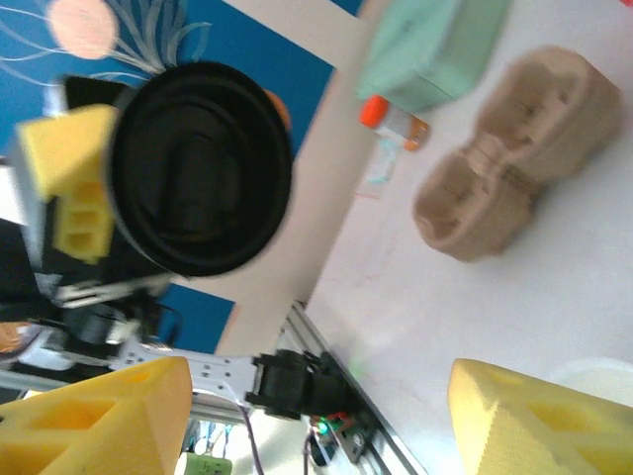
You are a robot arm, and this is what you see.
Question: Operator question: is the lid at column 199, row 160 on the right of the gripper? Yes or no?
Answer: no

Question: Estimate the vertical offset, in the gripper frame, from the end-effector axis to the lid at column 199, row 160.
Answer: 0.026 meters up

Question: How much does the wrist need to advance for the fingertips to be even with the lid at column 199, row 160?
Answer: about 0.096 meters

